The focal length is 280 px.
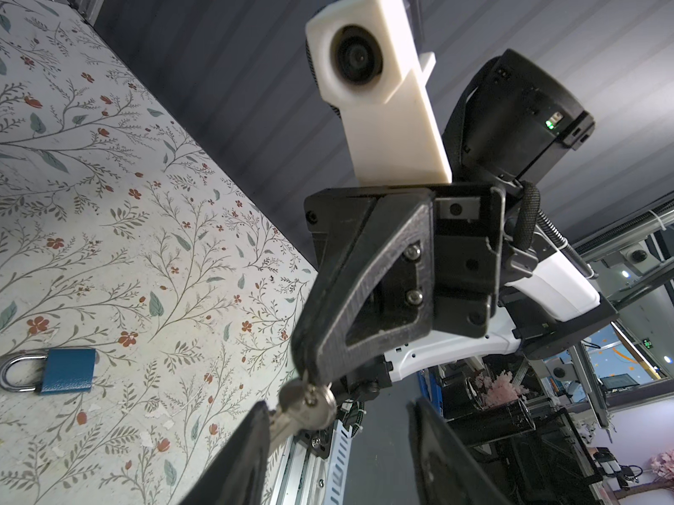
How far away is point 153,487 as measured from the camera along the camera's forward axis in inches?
11.00

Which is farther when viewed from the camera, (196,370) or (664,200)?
(664,200)

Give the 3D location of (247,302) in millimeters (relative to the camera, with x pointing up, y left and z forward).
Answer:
(-80, 152, 485)

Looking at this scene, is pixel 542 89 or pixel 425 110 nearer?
pixel 425 110

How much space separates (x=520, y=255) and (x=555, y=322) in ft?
0.762

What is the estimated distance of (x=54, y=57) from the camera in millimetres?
433

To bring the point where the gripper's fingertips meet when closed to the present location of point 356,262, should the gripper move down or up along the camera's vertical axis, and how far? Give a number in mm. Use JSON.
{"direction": "up", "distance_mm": 48}

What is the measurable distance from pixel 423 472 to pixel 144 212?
1.550 feet

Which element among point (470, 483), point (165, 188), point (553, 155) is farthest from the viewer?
point (165, 188)

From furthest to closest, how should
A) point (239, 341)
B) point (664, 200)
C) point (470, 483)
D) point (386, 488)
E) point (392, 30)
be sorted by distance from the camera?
point (664, 200)
point (386, 488)
point (239, 341)
point (392, 30)
point (470, 483)

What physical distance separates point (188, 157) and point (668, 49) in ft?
2.739

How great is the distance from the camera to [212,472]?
0.064 meters

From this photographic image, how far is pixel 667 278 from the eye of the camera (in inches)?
17.39

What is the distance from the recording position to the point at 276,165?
0.648 m

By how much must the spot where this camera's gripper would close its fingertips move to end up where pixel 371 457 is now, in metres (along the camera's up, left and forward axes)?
(-0.305, -0.064, 0.430)

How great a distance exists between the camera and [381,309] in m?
0.138

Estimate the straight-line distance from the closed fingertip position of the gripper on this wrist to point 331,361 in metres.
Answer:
0.018

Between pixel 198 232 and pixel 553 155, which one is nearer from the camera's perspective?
pixel 553 155

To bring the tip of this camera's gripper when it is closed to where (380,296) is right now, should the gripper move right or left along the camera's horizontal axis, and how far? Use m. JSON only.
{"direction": "right", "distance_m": 0.021}

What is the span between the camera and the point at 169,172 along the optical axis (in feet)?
1.615

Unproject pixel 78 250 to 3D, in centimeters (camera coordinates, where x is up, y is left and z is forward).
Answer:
(0.2, 30.0, 33.2)

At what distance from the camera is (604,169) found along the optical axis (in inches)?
21.56

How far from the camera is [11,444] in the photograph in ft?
0.751

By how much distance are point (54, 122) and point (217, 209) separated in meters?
0.236

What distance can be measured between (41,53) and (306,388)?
2.035 feet

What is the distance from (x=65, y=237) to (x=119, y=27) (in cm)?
48.3

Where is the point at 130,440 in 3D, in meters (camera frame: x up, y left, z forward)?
(-0.175, 0.206, 0.284)
